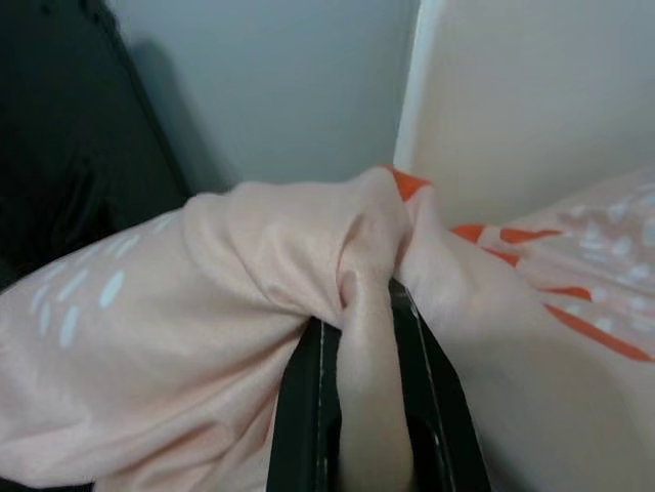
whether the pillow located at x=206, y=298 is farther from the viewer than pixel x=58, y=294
No.

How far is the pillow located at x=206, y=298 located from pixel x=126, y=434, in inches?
Approximately 1.9 in.

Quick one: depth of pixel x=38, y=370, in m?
Approximately 0.126 m.

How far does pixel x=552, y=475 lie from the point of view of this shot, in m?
Approximately 0.078 m.

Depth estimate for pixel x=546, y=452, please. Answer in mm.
Approximately 80 mm.

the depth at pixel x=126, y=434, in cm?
Approximately 11.3 cm.

